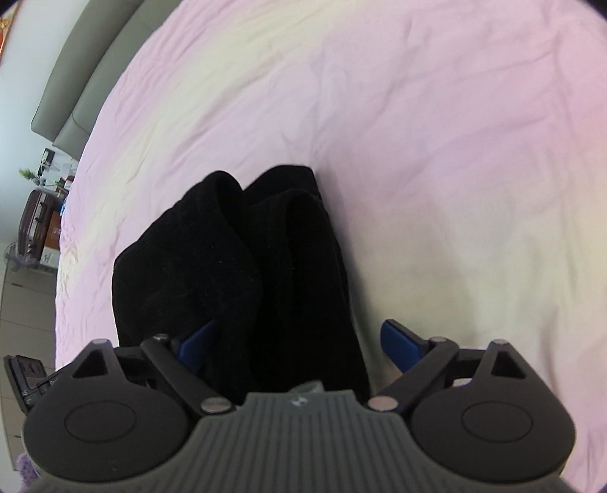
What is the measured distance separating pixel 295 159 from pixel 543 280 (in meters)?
0.198

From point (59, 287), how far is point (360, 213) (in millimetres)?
1177

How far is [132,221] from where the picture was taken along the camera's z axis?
0.430 metres

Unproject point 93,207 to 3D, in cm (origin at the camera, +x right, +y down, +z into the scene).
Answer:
(-58.3, -13.2, 63.2)

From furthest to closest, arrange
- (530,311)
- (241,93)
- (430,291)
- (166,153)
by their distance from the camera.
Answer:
(166,153), (241,93), (430,291), (530,311)

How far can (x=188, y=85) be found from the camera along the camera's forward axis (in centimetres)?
39.2

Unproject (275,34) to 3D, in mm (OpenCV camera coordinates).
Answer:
(-35, -301, 301)

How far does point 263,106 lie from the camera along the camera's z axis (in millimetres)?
274

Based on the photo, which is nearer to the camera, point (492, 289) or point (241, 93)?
point (492, 289)

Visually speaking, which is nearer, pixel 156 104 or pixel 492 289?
pixel 492 289

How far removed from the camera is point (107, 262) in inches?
18.94

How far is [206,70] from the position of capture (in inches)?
14.54

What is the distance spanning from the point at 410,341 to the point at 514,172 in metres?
0.111

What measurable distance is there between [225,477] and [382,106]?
217mm

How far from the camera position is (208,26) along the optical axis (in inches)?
15.40

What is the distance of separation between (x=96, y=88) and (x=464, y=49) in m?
1.239

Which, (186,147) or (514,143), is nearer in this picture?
(514,143)

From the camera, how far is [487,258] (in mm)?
126

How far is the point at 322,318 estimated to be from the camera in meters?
0.141

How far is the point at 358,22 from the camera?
0.213 m

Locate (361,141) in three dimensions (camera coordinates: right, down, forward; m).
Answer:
(0.043, -0.080, 0.188)

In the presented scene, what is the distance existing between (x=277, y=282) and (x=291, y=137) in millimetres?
152

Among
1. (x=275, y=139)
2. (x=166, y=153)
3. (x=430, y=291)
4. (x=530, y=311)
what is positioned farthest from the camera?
(x=166, y=153)
